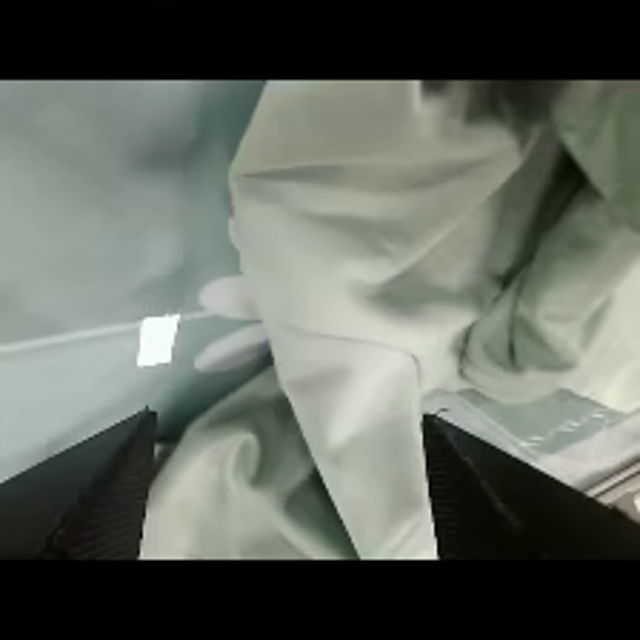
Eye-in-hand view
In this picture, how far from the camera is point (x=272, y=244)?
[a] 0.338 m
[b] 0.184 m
b

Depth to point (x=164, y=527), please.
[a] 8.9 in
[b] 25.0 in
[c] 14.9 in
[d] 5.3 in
a

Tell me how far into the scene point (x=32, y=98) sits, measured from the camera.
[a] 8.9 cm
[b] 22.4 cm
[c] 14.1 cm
c

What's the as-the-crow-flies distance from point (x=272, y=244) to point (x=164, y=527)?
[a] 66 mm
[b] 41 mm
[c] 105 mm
c

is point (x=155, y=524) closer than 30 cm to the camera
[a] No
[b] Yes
b

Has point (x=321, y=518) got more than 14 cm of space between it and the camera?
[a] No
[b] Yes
b

